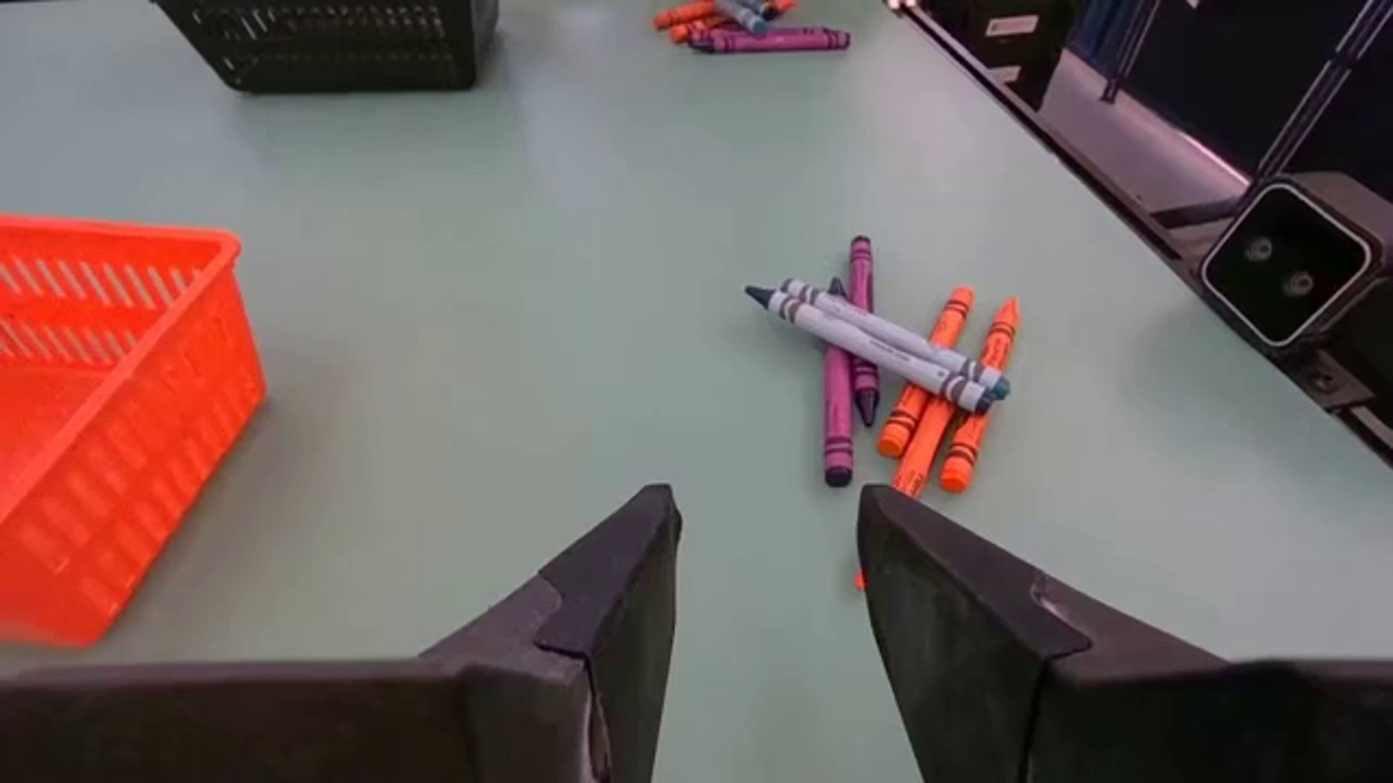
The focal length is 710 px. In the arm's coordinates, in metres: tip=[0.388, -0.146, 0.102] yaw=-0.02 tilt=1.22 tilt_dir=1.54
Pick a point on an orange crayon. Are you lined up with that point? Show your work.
Orange crayon: at (954, 479)
Going straight down, the gripper lands at: (740, 754)
Error right in the image ≈ 0.066 m
Error up in the image ≈ 0.071 m
Image right, in the arm's axes = (cos(yaw), sin(yaw)) = (cos(-0.02), sin(-0.02)) = (1.000, -0.020)
Image up, in the arm's axes = (-sin(yaw), cos(yaw)) = (0.020, 1.000)
Move = error right * image right + error up * image up = 0.066 * (1.000, -0.020) + 0.071 * (0.020, 1.000) = (0.067, 0.070) m
New position = tip + move = (0.388, -0.146) + (0.067, 0.070) = (0.455, -0.076) m
Distance to move = sqrt(0.067^2 + 0.070^2) = 0.097 m
Lined up (within 0.02 m)? 0.097 >= 0.02, so no
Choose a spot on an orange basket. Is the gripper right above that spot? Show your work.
Orange basket: at (133, 383)
Going straight down, the gripper lands at: (740, 754)
Error right in the image ≈ -0.147 m
Error up in the image ≈ 0.060 m
Image right, in the arm's axes = (cos(yaw), sin(yaw)) = (cos(-0.02), sin(-0.02)) = (1.000, -0.020)
Image up, in the arm's axes = (-sin(yaw), cos(yaw)) = (0.020, 1.000)
Move = error right * image right + error up * image up = -0.147 * (1.000, -0.020) + 0.060 * (0.020, 1.000) = (-0.146, 0.063) m
New position = tip + move = (0.388, -0.146) + (-0.146, 0.063) = (0.242, -0.083) m
Distance to move = sqrt((-0.146)^2 + 0.063^2) = 0.159 m
Lined up (within 0.02 m)? 0.159 >= 0.02, so no
